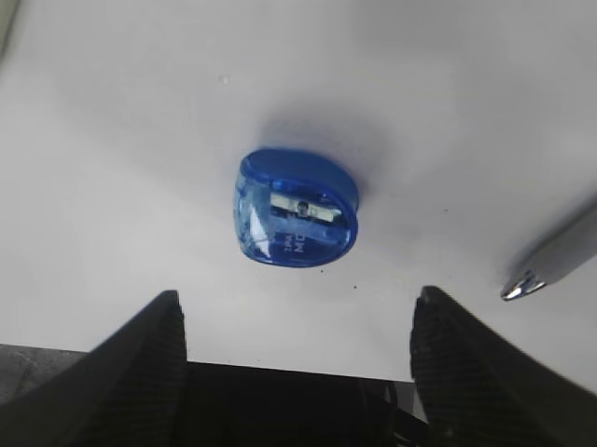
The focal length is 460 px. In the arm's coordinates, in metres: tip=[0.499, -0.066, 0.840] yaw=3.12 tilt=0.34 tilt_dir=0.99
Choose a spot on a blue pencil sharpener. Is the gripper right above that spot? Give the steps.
Blue pencil sharpener: at (295, 197)
Going straight down, the gripper lands at: (311, 226)
Offset right in the image ~ -0.005 m
Offset up in the image ~ 0.010 m
Image right, in the arm's axes = (cos(yaw), sin(yaw)) = (cos(3.12), sin(3.12)) = (-1.000, 0.022)
Image up, in the arm's axes = (-sin(yaw), cos(yaw)) = (-0.022, -1.000)
Move = offset right * image right + offset up * image up = -0.005 * (-1.000, 0.022) + 0.010 * (-0.022, -1.000) = (0.005, -0.010) m
Target = tip + move = (0.499, -0.066) + (0.005, -0.010) = (0.504, -0.076) m
Length of the move = sqrt(0.005**2 + (-0.010)**2) = 0.011 m
Lined up (within 0.02 m)? 0.011 < 0.02, so yes
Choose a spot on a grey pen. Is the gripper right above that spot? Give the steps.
Grey pen: at (562, 253)
Going straight down, the gripper lands at: (311, 226)
Offset right in the image ~ 0.080 m
Offset up in the image ~ -0.008 m
Image right, in the arm's axes = (cos(yaw), sin(yaw)) = (cos(3.12), sin(3.12)) = (-1.000, 0.022)
Image up, in the arm's axes = (-sin(yaw), cos(yaw)) = (-0.022, -1.000)
Move = offset right * image right + offset up * image up = 0.080 * (-1.000, 0.022) + (-0.008) * (-0.022, -1.000) = (-0.080, 0.010) m
Target = tip + move = (0.499, -0.066) + (-0.080, 0.010) = (0.419, -0.056) m
Length of the move = sqrt((-0.080)**2 + 0.010**2) = 0.081 m
Lined up (within 0.02 m)? 0.081 >= 0.02, so no
